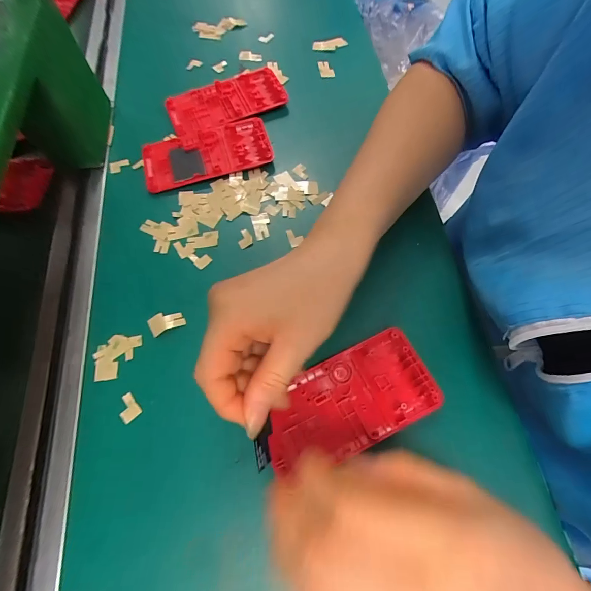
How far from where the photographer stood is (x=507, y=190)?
228 millimetres

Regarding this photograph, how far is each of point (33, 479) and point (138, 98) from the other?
0.53 m

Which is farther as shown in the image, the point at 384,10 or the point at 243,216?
the point at 384,10

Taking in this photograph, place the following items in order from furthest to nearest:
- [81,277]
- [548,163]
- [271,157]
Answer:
[271,157], [81,277], [548,163]

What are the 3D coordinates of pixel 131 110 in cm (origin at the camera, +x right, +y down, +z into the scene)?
(-25.8, -29.1, 53.6)

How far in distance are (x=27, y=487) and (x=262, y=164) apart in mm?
306

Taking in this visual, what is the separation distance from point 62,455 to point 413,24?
0.86m

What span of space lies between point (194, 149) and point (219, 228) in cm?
9.4

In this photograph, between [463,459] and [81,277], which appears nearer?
[463,459]

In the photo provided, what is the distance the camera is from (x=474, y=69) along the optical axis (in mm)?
234

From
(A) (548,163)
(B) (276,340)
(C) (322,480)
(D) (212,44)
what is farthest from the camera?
(D) (212,44)

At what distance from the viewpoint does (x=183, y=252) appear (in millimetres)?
294

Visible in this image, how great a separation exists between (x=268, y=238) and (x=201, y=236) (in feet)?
0.19

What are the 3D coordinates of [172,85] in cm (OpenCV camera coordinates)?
(-18.3, -31.2, 50.6)

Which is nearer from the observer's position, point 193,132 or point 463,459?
point 463,459

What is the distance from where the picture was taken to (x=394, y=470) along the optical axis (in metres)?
0.15

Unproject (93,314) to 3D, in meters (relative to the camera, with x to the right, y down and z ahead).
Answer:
(-0.159, 0.015, 0.267)

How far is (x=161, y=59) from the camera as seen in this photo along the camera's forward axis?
46.9 centimetres

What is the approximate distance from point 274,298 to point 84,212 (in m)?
0.24

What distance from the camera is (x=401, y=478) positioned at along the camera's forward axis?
0.15 m

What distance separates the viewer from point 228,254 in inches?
11.50

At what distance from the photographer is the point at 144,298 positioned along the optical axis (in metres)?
0.27

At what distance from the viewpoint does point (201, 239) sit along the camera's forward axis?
0.30m
